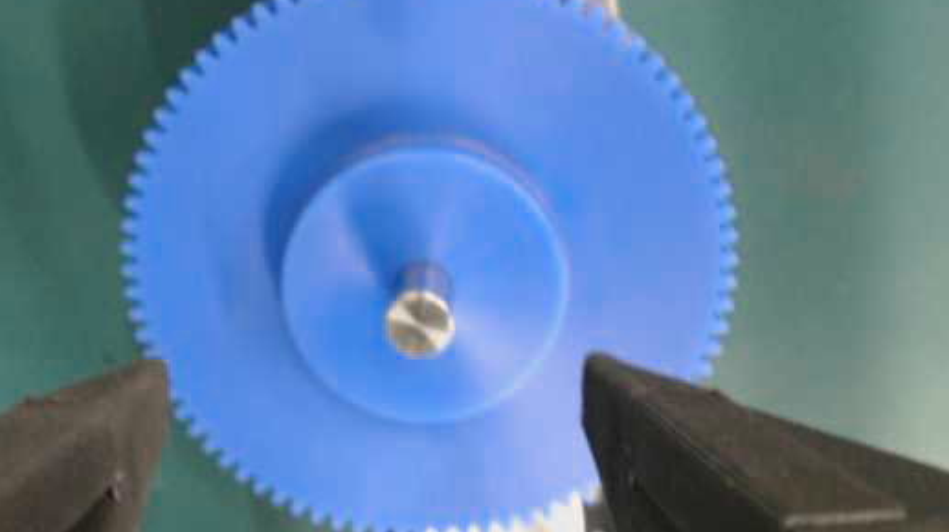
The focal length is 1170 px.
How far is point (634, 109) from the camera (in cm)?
22.3
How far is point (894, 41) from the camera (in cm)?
26.9
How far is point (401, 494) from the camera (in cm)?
25.8
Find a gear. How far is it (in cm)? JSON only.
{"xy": [428, 184], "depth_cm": 22.3}
